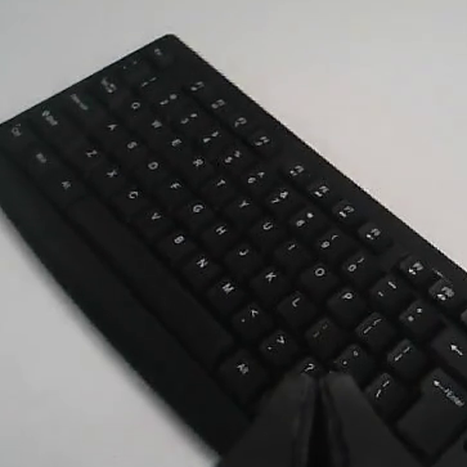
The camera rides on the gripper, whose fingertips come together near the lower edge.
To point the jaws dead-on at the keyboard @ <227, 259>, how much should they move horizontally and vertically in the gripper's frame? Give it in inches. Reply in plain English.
To center the keyboard @ <227, 259> on the tool axis, the gripper moves 1.5 in left and 1.1 in down.

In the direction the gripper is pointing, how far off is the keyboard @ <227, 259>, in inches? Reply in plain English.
Ignoring sideways offset, the keyboard @ <227, 259> is ahead of the fingertips along the tool axis by 7.6 in.

